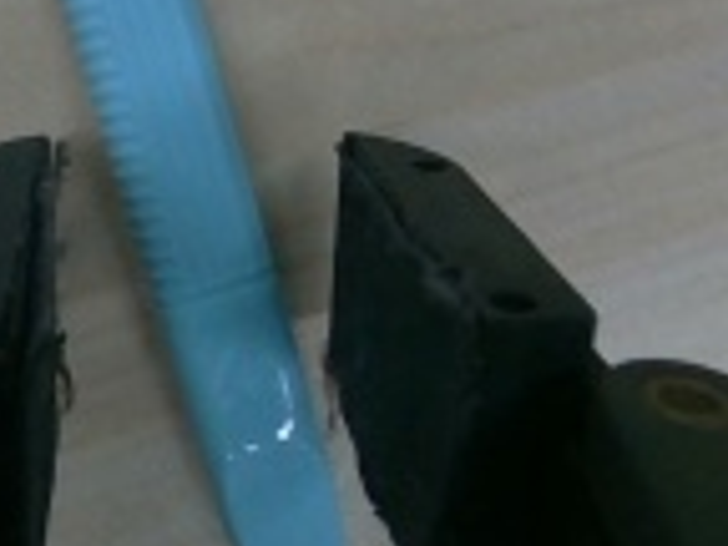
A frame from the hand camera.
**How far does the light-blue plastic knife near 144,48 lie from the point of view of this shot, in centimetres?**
10.6 cm

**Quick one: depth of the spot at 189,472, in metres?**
0.120 m

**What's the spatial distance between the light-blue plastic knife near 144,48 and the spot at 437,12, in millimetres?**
30 mm

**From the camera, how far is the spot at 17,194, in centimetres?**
8.0 cm

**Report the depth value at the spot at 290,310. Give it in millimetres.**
119 mm

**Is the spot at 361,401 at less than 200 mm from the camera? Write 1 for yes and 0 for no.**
1

